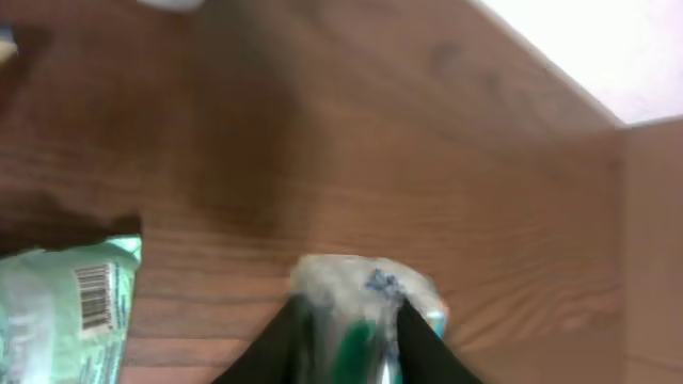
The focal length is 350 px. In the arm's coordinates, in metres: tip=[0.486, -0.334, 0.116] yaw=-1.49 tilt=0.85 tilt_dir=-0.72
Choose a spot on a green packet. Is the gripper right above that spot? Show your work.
Green packet: at (65, 287)
Where the gripper would land: (204, 269)
Offset right in the image ≈ -0.059 m
Offset up in the image ≈ 0.001 m
Image right, in the arm's axes = (cos(yaw), sin(yaw)) = (cos(-1.49), sin(-1.49)) = (0.081, -0.997)
Image up, in the arm's axes = (-sin(yaw), cos(yaw)) = (0.997, 0.081)
Move = offset right * image right + offset up * image up = -0.059 * (0.081, -0.997) + 0.001 * (0.997, 0.081) = (-0.004, 0.059) m
Target = tip + move = (0.486, -0.334) + (-0.004, 0.059) = (0.482, -0.275) m
Length of the move = sqrt((-0.004)^2 + 0.059^2) = 0.059 m
Lined up (within 0.02 m)? 0.059 >= 0.02, so no
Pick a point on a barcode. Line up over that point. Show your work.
Barcode: at (93, 275)
Where the gripper would land: (204, 269)
Offset right in the image ≈ -0.050 m
Offset up in the image ≈ 0.003 m
Image right, in the arm's axes = (cos(yaw), sin(yaw)) = (cos(-1.49), sin(-1.49)) = (0.081, -0.997)
Image up, in the arm's axes = (-sin(yaw), cos(yaw)) = (0.997, 0.081)
Move = offset right * image right + offset up * image up = -0.050 * (0.081, -0.997) + 0.003 * (0.997, 0.081) = (-0.001, 0.050) m
Target = tip + move = (0.486, -0.334) + (-0.001, 0.050) = (0.485, -0.284) m
Length of the move = sqrt((-0.001)^2 + 0.050^2) = 0.050 m
Lined up already (within 0.02 m)? 0.050 >= 0.02, so no
